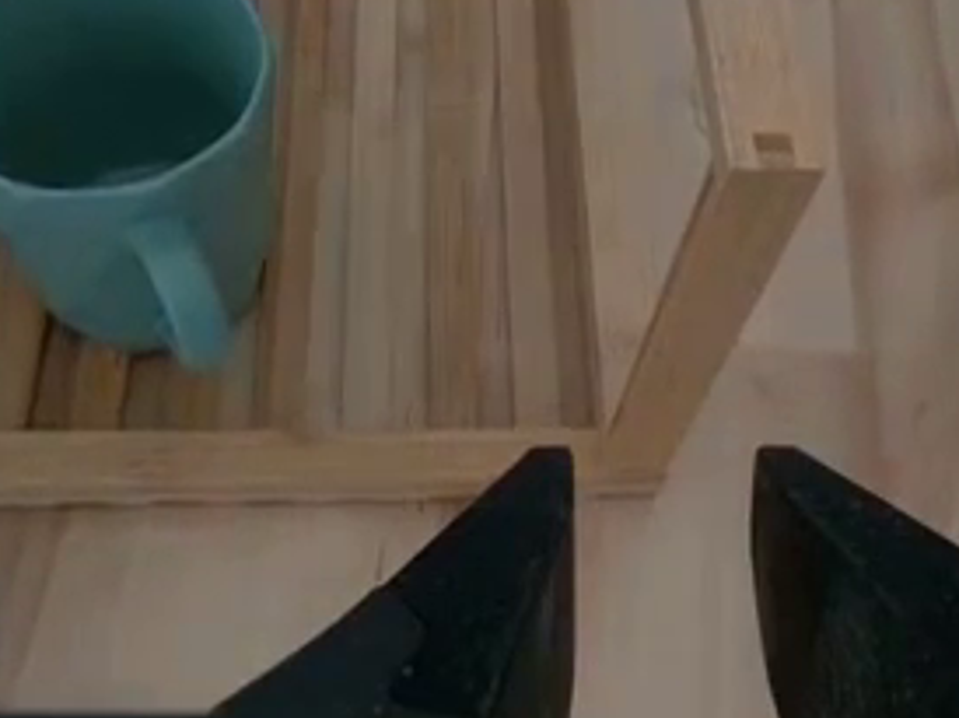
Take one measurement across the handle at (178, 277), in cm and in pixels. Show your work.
Real size ≈ 4.0 cm
Edges: (156, 222), (213, 365)
Size in the image = sqrt((213 - 156)^2 + (365 - 222)^2) = 154 px
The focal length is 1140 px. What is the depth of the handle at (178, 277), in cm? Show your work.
Depth = focal length * real size / size in the image = 1140 * 4.0 / 154 = 29.6 cm
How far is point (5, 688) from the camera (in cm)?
30.6
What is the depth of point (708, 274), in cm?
25.0
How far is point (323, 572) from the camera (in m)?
0.333
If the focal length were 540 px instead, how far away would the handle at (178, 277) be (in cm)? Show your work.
Depth = focal length * real size / size in the image = 540 * 4.0 / 154 = 14.0 cm
